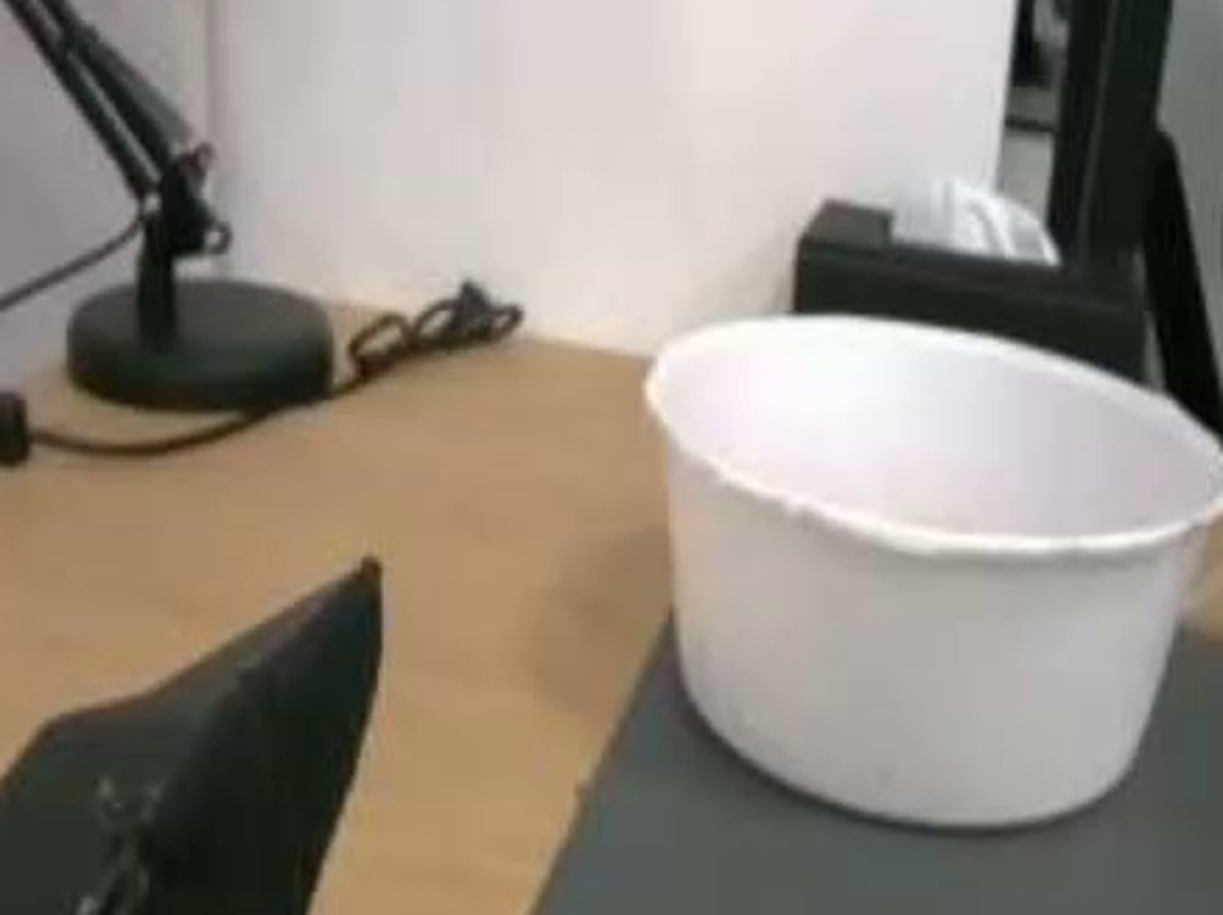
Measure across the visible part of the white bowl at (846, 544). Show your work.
Physical size ≈ 18.3 cm
Edge pixels: (669, 482), (1165, 658)
Size in pixels = √((1165 - 669)² + (658 - 482)²) = 526 px
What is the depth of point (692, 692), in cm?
52.8
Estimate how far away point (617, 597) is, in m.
0.622
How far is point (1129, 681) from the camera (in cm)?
48.1
